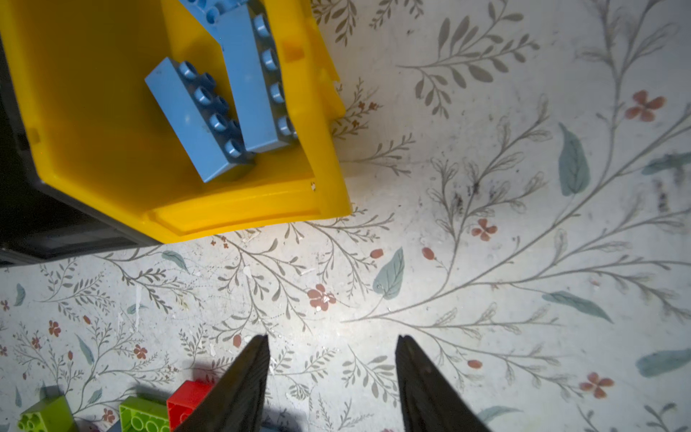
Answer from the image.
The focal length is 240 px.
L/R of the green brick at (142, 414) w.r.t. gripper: Left
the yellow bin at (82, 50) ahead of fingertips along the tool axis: 6.8 centimetres
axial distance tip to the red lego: 4.4 centimetres
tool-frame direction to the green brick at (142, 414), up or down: Down
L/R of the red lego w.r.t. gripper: Left
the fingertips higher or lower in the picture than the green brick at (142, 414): Higher
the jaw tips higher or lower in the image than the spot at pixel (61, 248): Lower
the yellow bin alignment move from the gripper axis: Left by 11.8 centimetres, up by 10.1 centimetres
